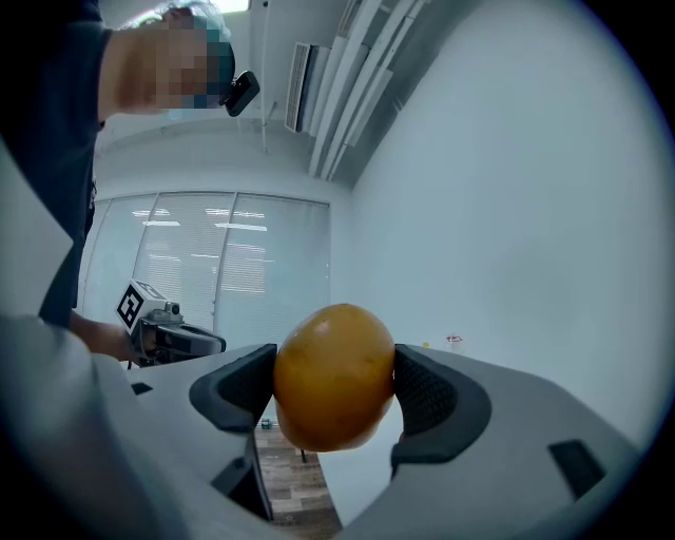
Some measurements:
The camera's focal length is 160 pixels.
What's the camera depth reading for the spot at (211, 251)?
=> 1.44 meters from the camera.
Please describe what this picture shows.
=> A gripper with black fingers holds a rounded orange-yellow object in a white-walled room, while a person with a blurred face stands to the left near another handheld device.
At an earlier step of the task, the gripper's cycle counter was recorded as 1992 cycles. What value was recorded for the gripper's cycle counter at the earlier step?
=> 1992 cycles
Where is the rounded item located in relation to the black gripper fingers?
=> It is between the two black gripper fingers.
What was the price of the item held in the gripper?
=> The photo cannot show what the item cost.
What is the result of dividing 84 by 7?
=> The result is 12.
